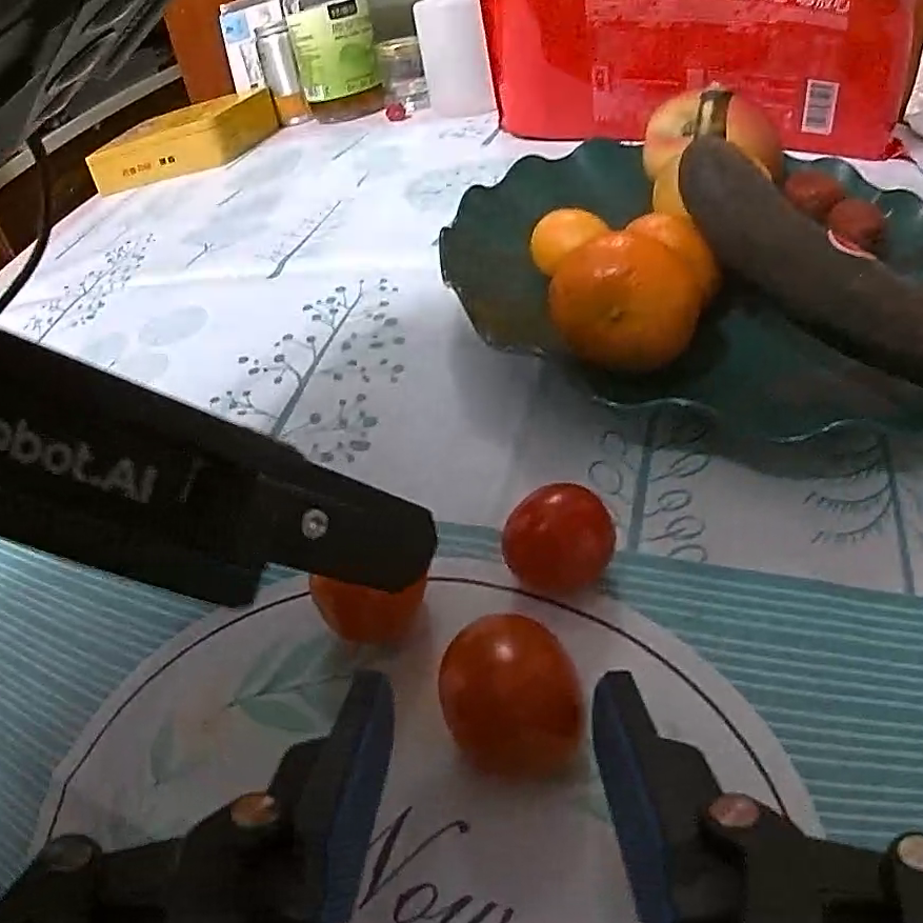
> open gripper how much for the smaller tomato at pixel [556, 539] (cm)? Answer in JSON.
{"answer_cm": 2.7}
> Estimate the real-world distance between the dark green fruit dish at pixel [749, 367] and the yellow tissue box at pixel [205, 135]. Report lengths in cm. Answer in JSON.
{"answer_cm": 50.0}
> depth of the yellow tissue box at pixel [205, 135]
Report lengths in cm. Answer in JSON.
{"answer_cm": 44.5}
